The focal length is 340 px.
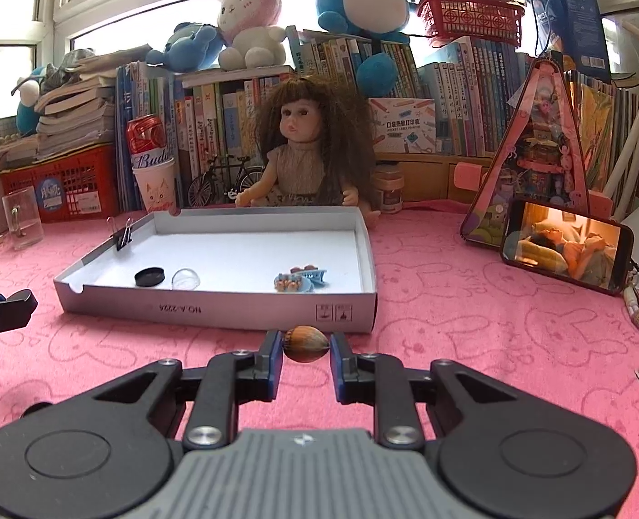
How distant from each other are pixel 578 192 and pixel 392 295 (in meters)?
0.269

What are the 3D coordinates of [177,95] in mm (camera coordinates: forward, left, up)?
(550, 267, 313)

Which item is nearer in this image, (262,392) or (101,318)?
(262,392)

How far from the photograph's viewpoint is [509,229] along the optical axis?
14.15 inches

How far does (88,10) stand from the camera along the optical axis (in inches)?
23.22

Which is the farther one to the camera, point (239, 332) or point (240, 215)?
point (240, 215)

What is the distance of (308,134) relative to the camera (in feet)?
1.545

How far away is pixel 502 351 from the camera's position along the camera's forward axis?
0.227 m

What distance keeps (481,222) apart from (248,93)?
45.6 cm

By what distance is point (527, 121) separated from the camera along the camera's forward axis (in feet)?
1.050

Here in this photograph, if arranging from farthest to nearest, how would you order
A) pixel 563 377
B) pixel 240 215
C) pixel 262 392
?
pixel 240 215 → pixel 563 377 → pixel 262 392

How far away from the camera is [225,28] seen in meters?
0.570

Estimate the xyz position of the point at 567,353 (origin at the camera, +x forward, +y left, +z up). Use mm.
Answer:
(212, -202, -76)

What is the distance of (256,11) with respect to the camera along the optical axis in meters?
0.536

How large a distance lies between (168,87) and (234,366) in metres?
0.631

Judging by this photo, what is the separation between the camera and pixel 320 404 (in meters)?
0.194

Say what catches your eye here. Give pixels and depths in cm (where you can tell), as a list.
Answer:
- tray (218, 308): 25.2 cm
- phone (566, 247): 31.4 cm
- brown nut (306, 343)

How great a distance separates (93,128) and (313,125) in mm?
434
